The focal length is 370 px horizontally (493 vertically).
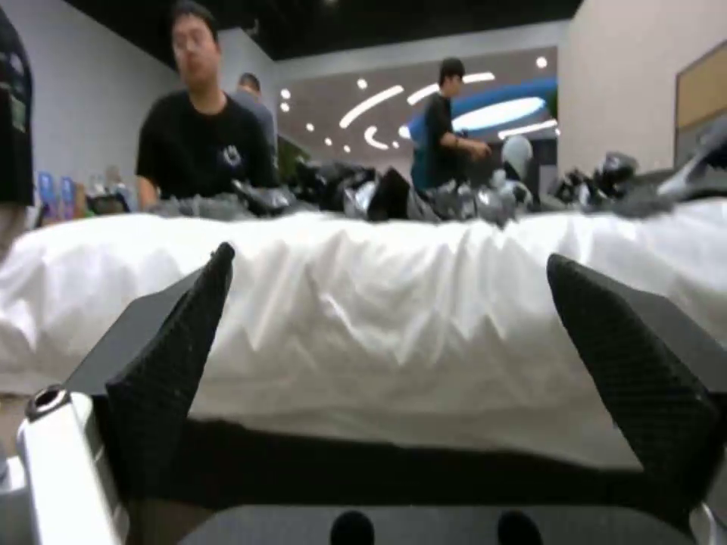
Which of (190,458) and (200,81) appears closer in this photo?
(190,458)

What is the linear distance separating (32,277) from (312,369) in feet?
1.52

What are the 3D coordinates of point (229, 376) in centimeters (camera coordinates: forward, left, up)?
(49.0, 18.2, -10.6)

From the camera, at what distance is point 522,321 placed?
0.42m

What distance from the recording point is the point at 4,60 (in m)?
1.35

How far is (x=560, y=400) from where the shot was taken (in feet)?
1.40

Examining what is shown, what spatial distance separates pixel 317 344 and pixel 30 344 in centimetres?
43.8

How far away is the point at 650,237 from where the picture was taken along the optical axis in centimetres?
42.2

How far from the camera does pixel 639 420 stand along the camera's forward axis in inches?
3.36

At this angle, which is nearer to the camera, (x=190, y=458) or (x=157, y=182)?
(x=190, y=458)

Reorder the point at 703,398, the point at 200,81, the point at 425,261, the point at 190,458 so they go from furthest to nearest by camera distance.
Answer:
the point at 200,81
the point at 190,458
the point at 425,261
the point at 703,398

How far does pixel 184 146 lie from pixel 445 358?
1.25 m

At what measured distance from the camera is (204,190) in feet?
4.40

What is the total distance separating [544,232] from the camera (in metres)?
0.46

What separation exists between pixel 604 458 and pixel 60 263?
0.80 meters

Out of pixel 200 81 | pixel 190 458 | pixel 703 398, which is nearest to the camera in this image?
pixel 703 398

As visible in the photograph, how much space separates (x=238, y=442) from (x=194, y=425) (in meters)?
0.08

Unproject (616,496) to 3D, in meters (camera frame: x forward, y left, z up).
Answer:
(0.456, -0.317, -0.213)

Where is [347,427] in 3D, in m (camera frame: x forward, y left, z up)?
(0.505, 0.023, -0.161)

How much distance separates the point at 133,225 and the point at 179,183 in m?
0.82

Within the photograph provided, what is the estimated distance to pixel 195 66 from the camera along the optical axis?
1316mm

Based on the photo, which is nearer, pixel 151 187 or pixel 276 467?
pixel 276 467

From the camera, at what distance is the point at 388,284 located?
46.9 centimetres
